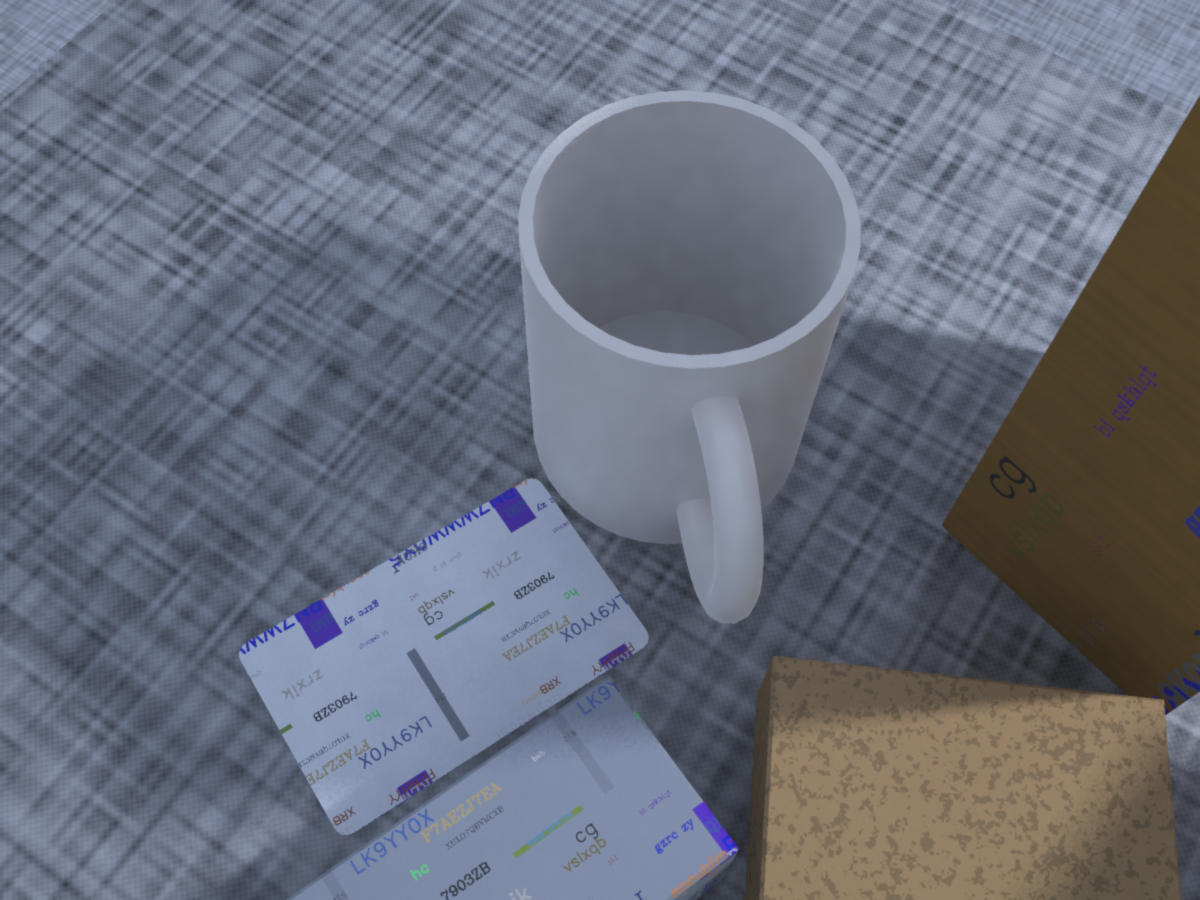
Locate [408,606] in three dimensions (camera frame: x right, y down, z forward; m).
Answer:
(-0.047, 0.038, 0.320)

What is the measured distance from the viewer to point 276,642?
316 mm

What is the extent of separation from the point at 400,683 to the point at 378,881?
6.4 centimetres

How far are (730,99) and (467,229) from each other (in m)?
0.113

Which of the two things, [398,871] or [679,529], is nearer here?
[398,871]

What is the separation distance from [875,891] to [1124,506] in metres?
0.093

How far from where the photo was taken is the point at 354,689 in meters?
0.311

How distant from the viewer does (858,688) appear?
281mm

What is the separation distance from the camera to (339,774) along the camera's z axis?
0.301 m

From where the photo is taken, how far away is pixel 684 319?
356 millimetres

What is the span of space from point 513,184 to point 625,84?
0.167ft

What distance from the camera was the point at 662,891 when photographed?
0.832 ft

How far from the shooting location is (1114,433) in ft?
0.839

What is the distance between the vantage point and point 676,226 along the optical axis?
12.72 inches

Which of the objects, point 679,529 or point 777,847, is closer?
point 777,847

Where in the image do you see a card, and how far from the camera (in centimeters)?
(440, 653), 31.5 centimeters

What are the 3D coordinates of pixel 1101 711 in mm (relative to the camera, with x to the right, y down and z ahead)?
(107, 56, 279)

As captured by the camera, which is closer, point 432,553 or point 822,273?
point 822,273
